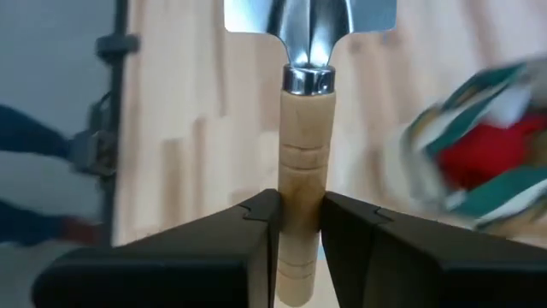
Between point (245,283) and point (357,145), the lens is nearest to point (245,283).
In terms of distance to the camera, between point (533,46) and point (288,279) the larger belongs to point (533,46).
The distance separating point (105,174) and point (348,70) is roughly 33.9 cm.
